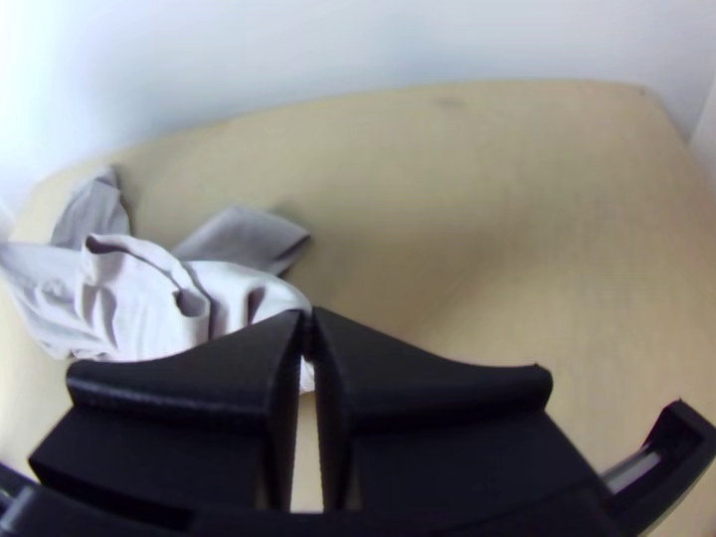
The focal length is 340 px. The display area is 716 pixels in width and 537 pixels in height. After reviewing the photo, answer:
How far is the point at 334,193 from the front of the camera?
1.032 ft

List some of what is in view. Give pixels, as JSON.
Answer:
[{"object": "cloth", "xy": [132, 298]}]

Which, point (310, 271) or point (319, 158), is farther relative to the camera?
point (319, 158)

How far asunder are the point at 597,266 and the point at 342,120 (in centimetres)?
30.1

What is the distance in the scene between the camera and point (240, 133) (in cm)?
39.3

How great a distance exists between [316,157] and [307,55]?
0.150 meters

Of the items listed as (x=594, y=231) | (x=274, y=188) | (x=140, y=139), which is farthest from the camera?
(x=140, y=139)

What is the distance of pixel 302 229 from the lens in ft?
0.980

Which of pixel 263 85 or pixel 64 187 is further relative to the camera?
pixel 64 187

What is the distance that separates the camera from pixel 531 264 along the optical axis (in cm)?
24.3

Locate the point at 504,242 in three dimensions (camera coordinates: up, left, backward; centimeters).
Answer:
(1.8, -11.8, -25.7)

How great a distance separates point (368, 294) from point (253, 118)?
29.5 centimetres

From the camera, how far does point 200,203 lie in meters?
0.348

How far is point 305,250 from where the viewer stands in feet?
0.955

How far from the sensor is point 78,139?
444 millimetres

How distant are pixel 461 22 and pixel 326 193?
0.871 ft

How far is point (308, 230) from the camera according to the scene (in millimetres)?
300

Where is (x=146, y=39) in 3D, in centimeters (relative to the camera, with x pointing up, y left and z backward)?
(29.7, 26.9, -30.6)
